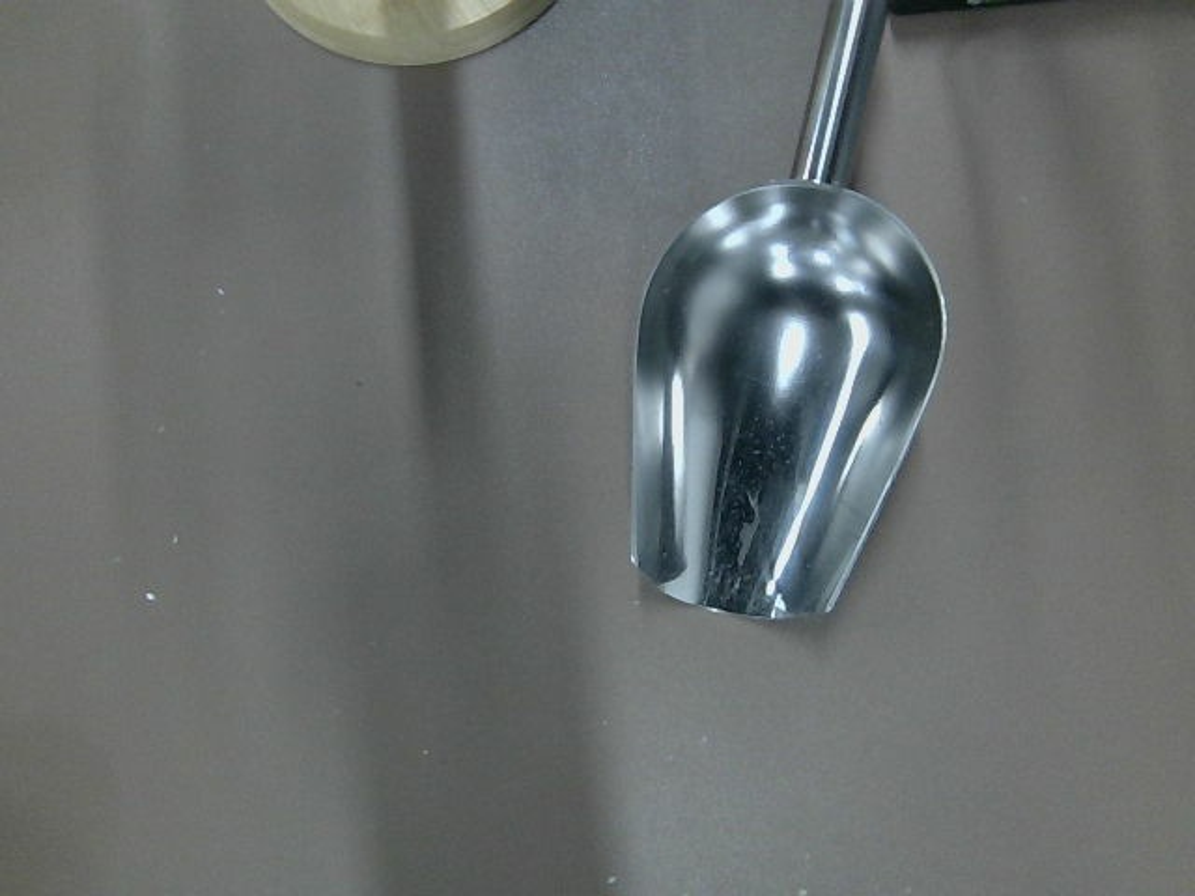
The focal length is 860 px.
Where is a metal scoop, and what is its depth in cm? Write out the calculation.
Position in the image: (794, 316)
Edges: (653, 279), (943, 330)
Apparent span = sqrt((943 - 653)^2 + (330 - 279)^2) = 294 px
Physical span ≈ 9.4 cm
Depth = focal length * physical span / apparent span = 860 * 9.4 / 294 = 27.5 cm
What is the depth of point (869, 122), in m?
0.32
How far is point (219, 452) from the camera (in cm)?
32.8
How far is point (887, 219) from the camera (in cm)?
26.9
